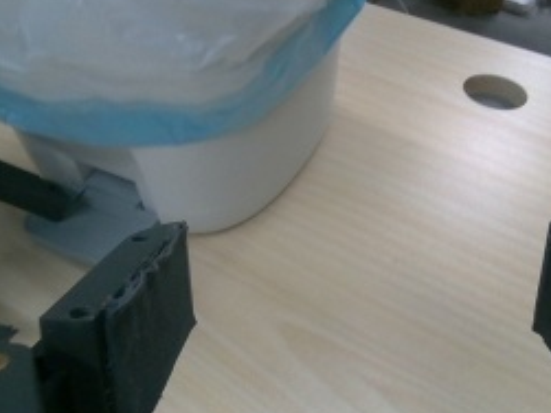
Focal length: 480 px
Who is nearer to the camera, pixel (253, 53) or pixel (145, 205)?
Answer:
Pixel (253, 53)
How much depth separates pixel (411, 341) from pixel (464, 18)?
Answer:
163.2 cm
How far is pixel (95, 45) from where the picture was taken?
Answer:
17.0 cm
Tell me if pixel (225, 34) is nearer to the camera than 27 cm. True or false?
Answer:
True
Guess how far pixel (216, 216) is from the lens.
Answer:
25.5 cm
